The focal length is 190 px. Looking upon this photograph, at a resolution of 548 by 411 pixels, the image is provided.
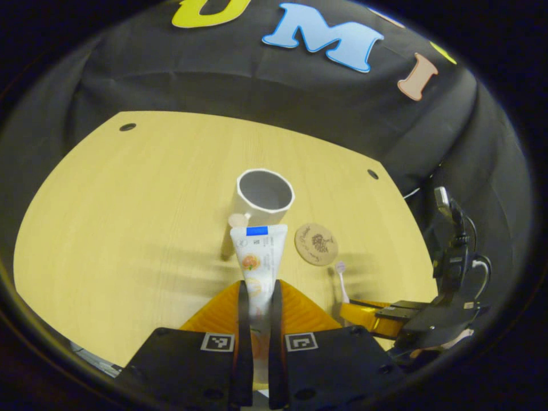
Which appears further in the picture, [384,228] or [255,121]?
[255,121]

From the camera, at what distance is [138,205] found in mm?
222

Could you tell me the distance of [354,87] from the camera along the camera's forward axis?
427 mm

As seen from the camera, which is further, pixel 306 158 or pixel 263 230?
pixel 306 158

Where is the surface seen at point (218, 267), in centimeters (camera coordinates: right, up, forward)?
(-7.0, -9.1, 21.3)

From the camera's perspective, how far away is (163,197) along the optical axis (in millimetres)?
248

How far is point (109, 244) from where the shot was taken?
0.166 meters

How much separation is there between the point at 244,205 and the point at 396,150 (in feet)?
2.307

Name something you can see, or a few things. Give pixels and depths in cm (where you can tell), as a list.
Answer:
- wooden desktop (123, 205): 21.0 cm
- white cup (264, 200)
- round coaster (316, 244): 28.1 cm
- toothbrush (342, 279): 23.8 cm
- toothpaste (258, 257): 12.7 cm

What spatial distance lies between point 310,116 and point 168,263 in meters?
0.602

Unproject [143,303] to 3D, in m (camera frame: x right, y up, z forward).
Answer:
(-0.153, -0.134, 0.142)

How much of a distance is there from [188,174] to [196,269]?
0.190 metres

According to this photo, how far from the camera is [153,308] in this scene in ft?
0.474

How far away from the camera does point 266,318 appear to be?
106 mm

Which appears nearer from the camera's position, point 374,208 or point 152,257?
point 152,257

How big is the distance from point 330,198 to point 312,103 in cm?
37.7

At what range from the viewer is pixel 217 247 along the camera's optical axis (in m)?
0.230

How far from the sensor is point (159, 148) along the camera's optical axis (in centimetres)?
31.5
